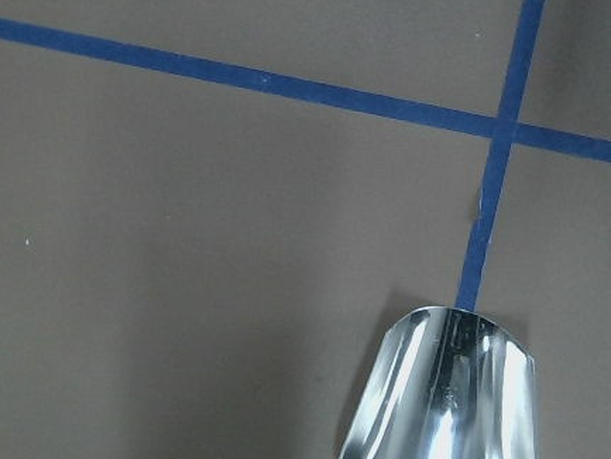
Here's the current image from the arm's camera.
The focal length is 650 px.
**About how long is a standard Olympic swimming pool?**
50 metres

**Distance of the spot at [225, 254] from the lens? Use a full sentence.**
The distance from the camera to the spot at [225, 254] is 32.7 cm.

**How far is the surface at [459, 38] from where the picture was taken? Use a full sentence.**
Relative to the camera, the surface at [459, 38] sits at a depth of 31.1 cm.

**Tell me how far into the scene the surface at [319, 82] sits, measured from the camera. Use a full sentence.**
Measured from the camera, the surface at [319, 82] is 31.9 cm away.

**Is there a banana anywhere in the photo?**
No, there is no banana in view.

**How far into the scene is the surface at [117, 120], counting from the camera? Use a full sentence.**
The range from the camera to the surface at [117, 120] is 33.1 cm.

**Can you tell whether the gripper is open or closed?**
No, the photo doesn't show enough to tell whether the gripper is open or closed.

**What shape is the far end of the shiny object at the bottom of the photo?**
Its far end is rounded, like a curved arch.

